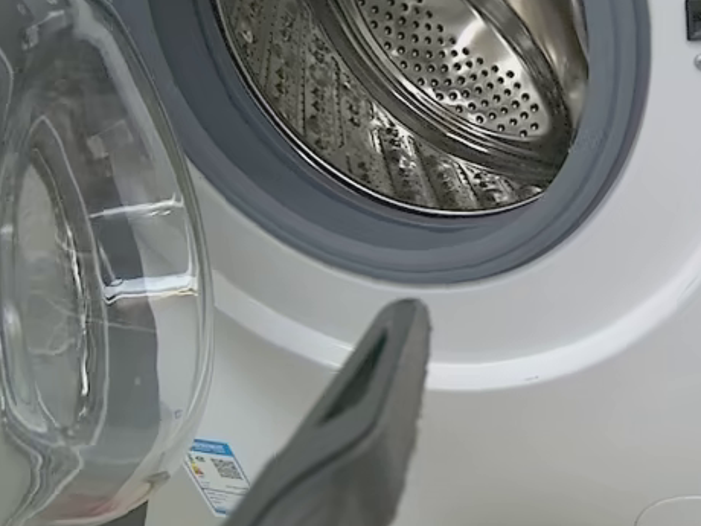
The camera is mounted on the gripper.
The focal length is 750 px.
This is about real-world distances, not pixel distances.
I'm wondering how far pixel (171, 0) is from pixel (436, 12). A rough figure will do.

Estimated: 37 centimeters.

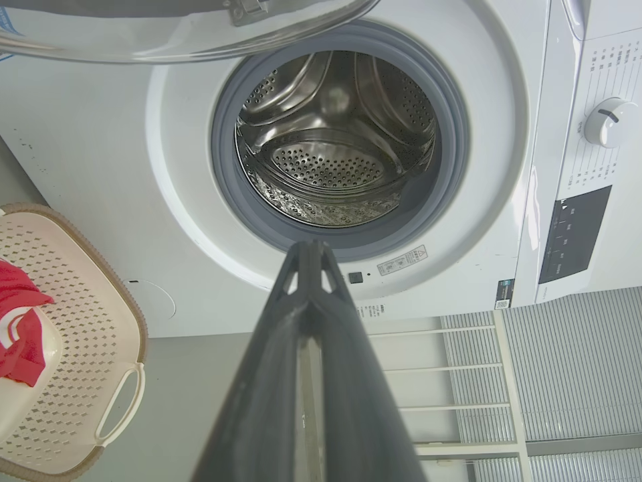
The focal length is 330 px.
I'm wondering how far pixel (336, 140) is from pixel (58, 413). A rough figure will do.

Estimated: 75 centimeters.

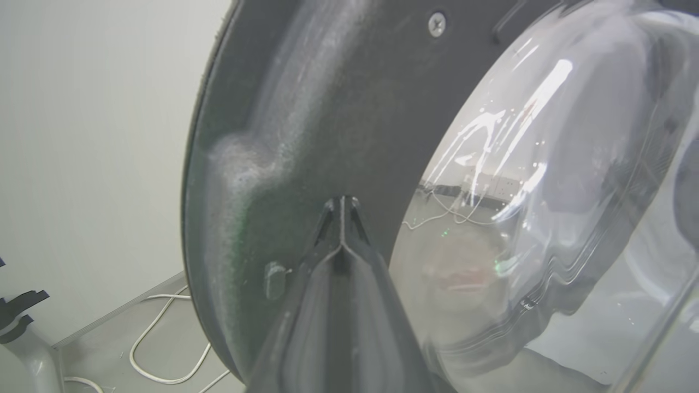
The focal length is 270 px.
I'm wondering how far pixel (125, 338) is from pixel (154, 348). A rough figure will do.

Estimated: 10 centimeters.

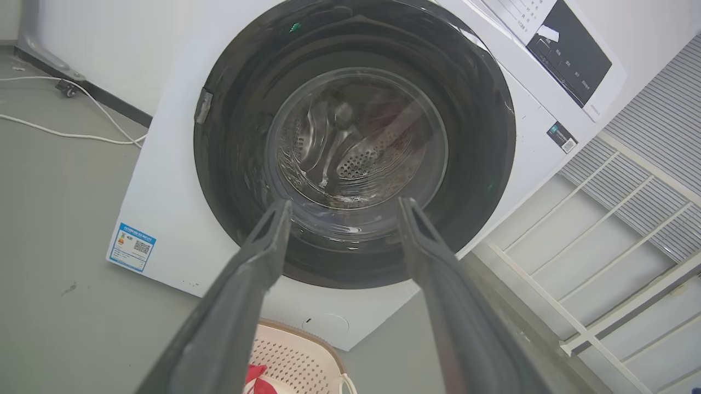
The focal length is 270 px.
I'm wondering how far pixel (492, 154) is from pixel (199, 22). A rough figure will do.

Estimated: 45 centimeters.

